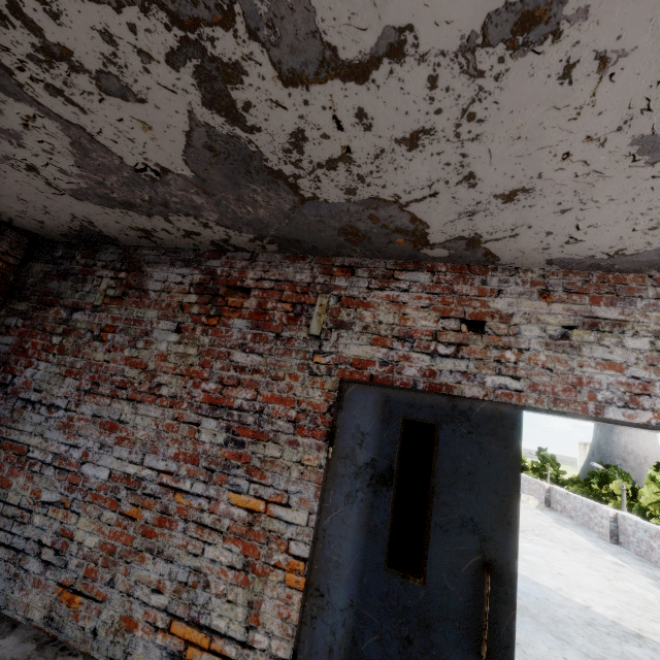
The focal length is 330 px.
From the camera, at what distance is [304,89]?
1390 millimetres

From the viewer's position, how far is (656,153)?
1381 mm

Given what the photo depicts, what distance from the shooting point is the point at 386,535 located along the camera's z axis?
2053 millimetres

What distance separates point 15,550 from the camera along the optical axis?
2.69 m

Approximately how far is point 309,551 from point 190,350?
5.94 feet

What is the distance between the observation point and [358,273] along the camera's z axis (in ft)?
8.87

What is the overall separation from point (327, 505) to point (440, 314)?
5.17ft

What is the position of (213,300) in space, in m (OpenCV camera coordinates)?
(-1.04, -0.26, 2.95)

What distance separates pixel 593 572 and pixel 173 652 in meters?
7.50

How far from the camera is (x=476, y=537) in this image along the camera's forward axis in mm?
1874

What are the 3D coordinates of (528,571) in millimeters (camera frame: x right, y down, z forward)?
(3346, 4076, 5562)

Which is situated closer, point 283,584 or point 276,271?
point 283,584

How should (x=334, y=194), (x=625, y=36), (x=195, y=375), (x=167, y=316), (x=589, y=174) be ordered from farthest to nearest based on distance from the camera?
(x=167, y=316), (x=195, y=375), (x=334, y=194), (x=589, y=174), (x=625, y=36)

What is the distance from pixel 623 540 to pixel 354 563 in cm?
1068

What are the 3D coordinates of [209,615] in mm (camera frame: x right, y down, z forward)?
(-812, 1927, 2230)

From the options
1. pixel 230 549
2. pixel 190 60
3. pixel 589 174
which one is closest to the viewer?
pixel 190 60

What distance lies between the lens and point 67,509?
2.69m

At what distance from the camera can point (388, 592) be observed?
1960 millimetres

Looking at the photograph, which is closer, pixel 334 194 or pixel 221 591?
pixel 334 194

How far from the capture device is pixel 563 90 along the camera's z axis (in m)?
1.21

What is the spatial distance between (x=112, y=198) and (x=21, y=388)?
2.12 meters

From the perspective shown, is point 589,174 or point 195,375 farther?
point 195,375

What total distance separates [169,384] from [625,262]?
3.47 meters
